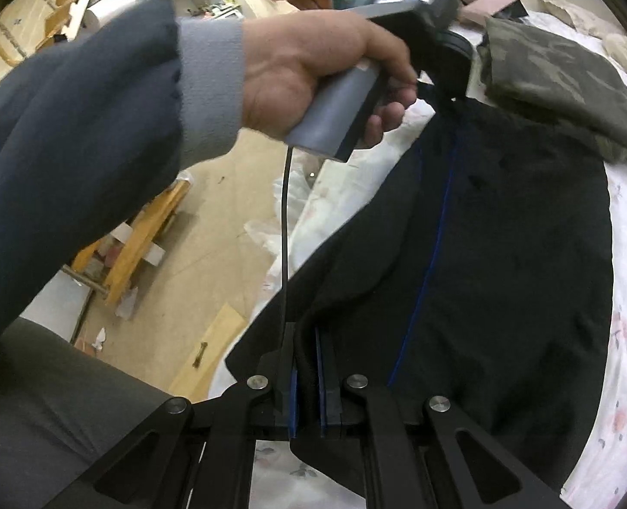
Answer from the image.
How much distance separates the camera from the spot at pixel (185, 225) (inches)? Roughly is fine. 47 in
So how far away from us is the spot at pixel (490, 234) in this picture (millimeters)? 147 mm
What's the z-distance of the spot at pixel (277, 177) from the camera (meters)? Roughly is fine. 1.06 m
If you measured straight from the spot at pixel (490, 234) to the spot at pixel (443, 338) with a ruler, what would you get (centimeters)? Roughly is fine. 8 cm
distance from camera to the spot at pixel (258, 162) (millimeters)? 1200 mm
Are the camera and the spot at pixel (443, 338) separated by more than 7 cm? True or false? True
